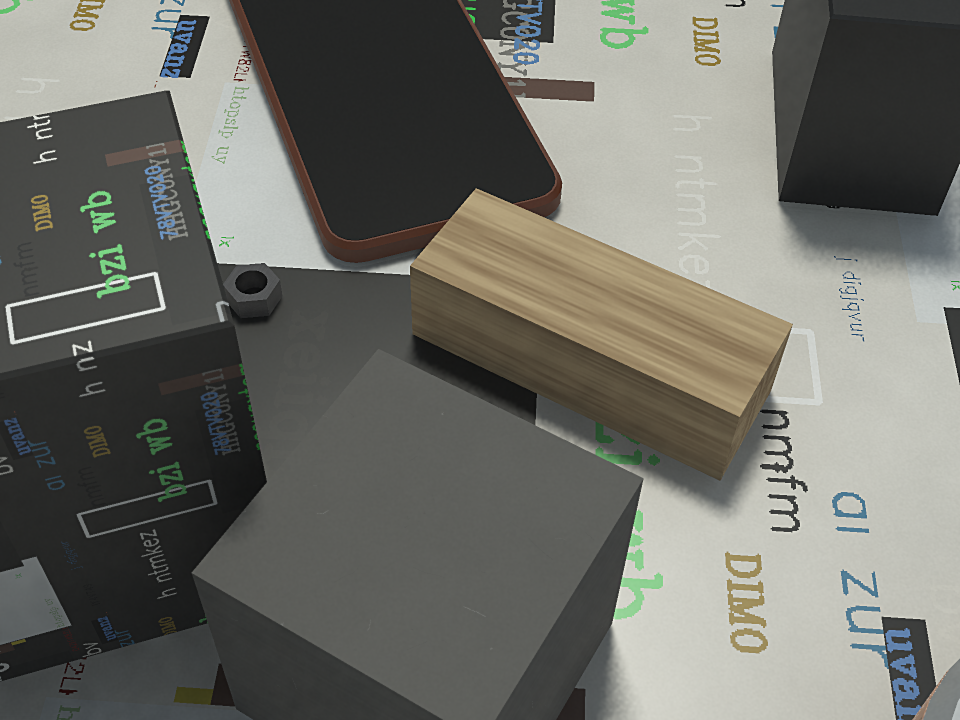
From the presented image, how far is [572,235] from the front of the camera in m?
0.318

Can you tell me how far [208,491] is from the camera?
24.1cm

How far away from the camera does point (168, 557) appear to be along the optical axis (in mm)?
254

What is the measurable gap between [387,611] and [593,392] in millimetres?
105

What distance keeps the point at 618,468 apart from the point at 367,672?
0.197 ft

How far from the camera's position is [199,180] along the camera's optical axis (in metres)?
0.365

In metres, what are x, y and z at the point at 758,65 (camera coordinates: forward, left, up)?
(0.401, -0.087, 0.092)

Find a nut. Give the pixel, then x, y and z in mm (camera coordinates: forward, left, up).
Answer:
(253,280), at (338, 60, 21)

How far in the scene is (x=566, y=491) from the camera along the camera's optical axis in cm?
23.3

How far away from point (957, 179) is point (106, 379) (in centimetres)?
26.3

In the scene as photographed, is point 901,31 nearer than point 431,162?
Yes

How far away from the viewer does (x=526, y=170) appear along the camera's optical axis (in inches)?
14.09

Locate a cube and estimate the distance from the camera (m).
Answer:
(419, 562), 0.223 m

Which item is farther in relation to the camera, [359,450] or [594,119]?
[594,119]

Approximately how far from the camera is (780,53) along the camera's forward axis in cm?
38.7

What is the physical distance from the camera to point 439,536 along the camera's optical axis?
227 mm

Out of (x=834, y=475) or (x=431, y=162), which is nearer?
(x=834, y=475)

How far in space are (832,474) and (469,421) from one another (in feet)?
0.357

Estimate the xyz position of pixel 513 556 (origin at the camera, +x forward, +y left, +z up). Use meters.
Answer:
(0.225, -0.006, -0.035)
